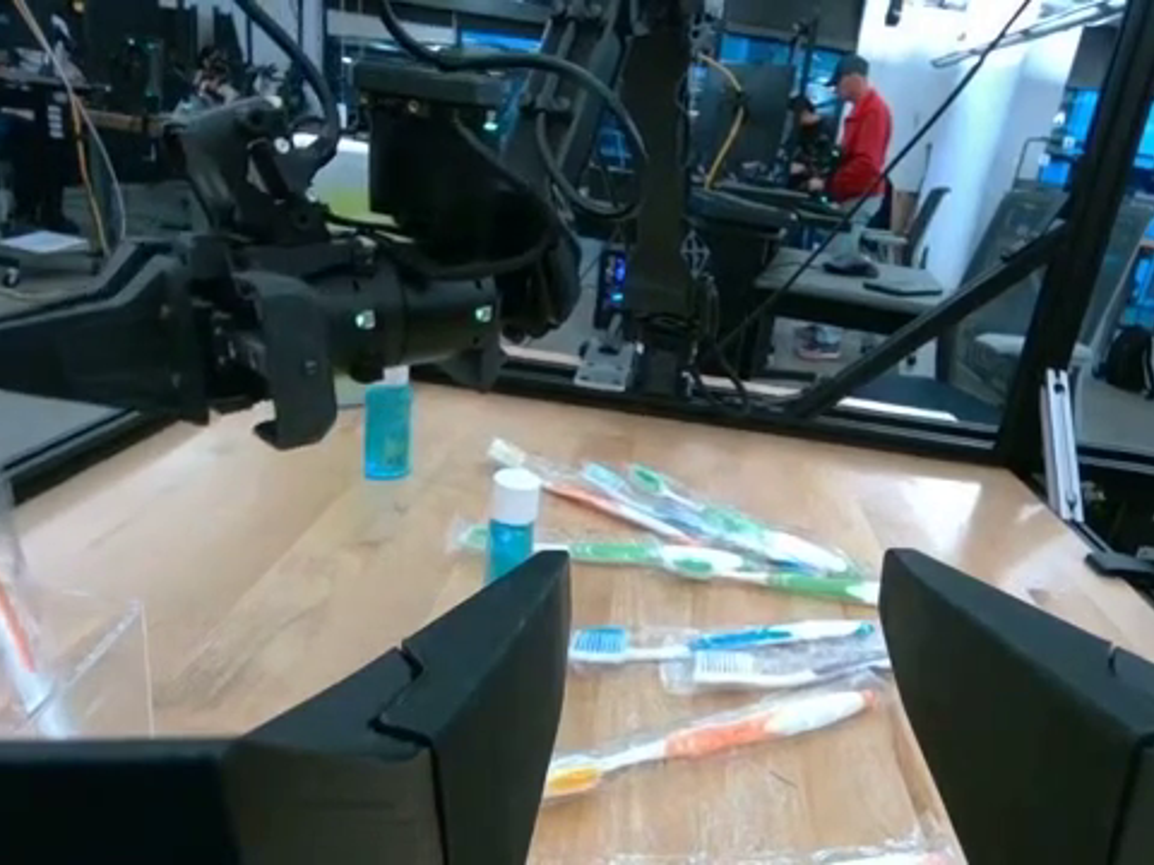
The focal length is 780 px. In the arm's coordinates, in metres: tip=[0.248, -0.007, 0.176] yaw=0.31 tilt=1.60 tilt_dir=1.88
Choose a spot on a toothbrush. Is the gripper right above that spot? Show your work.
Toothbrush: at (813, 712)
Going straight down, the gripper lands: below the picture
Gap right in the picture ≈ 0.091 m
Gap up in the picture ≈ 0.212 m
Picture right, in the arm's axes = (cos(yaw), sin(yaw)) = (cos(0.31), sin(0.31)) = (0.952, 0.305)
Picture up, in the arm's axes = (-sin(yaw), cos(yaw)) = (-0.305, 0.952)
Move = gap right × picture right + gap up × picture up = 0.091 × (0.952, 0.305) + 0.212 × (-0.305, 0.952) = (0.022, 0.230) m
Goal = tip + move = (0.248, -0.007) + (0.022, 0.230) = (0.270, 0.223) m
Distance to move = √(0.022² + 0.230²) = 0.231 m
Lined up (within 0.02 m)? 0.231 ≥ 0.02, so no
